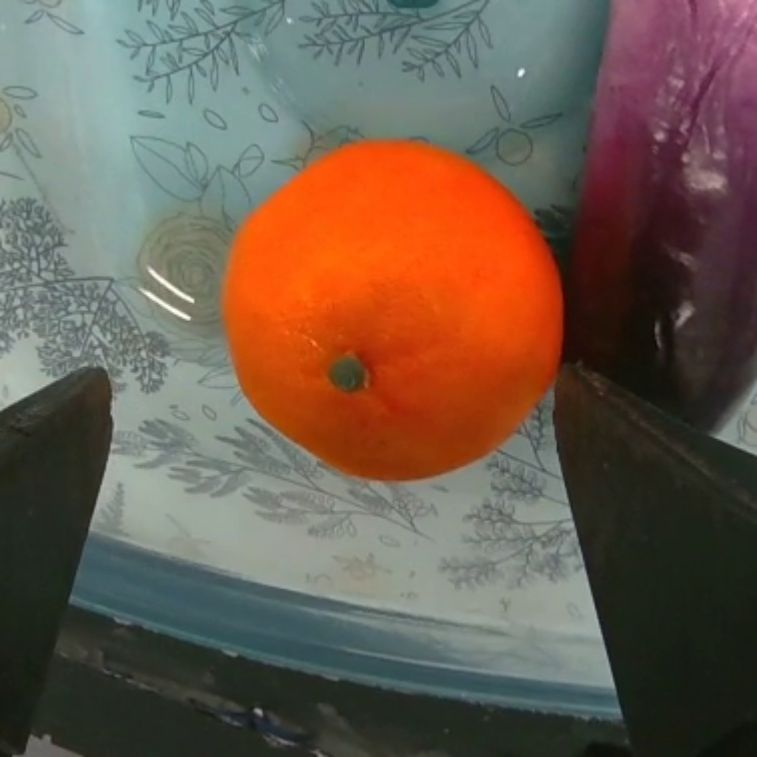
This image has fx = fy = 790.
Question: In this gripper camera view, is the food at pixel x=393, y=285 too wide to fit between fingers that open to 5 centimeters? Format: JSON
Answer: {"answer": true}

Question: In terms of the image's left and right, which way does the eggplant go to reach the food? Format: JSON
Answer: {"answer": "left"}

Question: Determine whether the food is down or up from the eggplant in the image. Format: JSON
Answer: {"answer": "down"}

